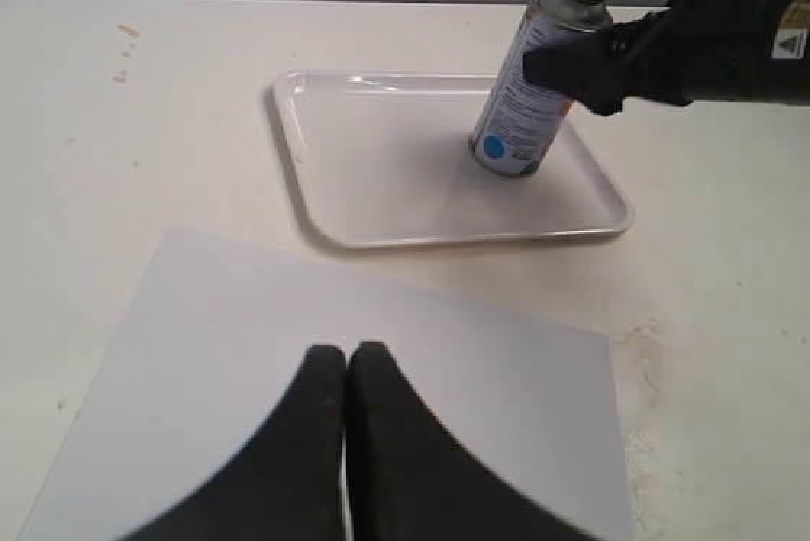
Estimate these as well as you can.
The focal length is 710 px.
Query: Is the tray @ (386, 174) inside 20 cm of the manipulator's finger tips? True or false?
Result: False.
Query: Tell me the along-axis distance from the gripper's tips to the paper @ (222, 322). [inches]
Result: 10.9 in.
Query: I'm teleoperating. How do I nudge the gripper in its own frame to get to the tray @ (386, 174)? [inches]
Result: Right: 1.2 in, then down: 3.0 in, then forward: 16.7 in.
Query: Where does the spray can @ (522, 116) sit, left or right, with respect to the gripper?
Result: Right.
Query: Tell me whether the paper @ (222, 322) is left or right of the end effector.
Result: Left.
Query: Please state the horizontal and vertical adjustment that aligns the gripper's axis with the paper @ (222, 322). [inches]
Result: Left: 2.9 in, then down: 4.9 in.
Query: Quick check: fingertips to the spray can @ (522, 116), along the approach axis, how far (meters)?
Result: 0.427 m.
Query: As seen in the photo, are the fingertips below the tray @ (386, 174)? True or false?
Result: True.
